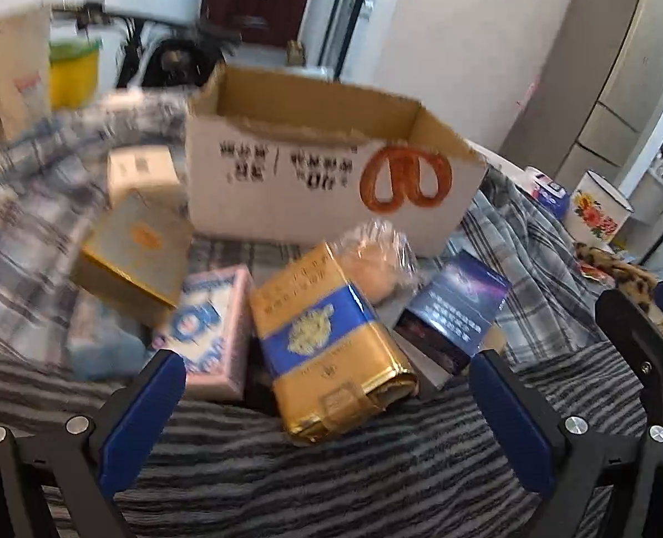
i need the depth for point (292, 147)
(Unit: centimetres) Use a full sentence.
Point (292, 147) sits 20.1 cm from the camera.
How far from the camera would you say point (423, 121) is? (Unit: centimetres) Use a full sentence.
Point (423, 121) has a depth from the camera of 31.2 cm.
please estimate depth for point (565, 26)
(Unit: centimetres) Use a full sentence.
The distance between the lens and point (565, 26) is 115.7 cm.
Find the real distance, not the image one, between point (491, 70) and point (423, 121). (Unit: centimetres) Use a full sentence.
As the crow flies, point (491, 70) to point (423, 121) is 156.6 cm.
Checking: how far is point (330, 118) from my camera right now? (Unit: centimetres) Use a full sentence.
From the viewpoint of this photo, point (330, 118) is 31.2 cm away.
